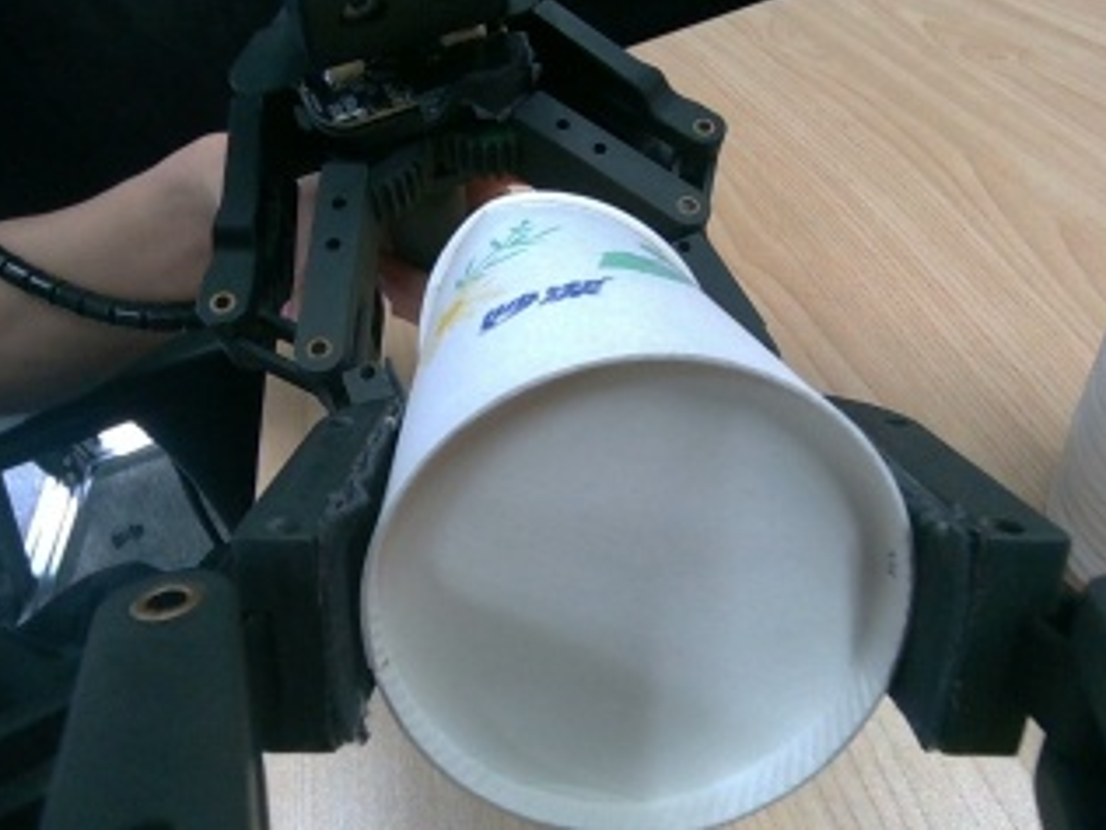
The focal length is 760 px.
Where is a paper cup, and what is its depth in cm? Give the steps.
Pixel: (638, 579)
Endpoints: (394, 473), (907, 587)
Apparent size = √((907 - 394)² + (587 - 473)²) = 526 px
True size ≈ 5.2 cm
Depth = focal length · true size / apparent size = 760 · 5.2 / 526 = 7.5 cm
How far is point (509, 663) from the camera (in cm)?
7.8
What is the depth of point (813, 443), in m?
0.072
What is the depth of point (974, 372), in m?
0.256
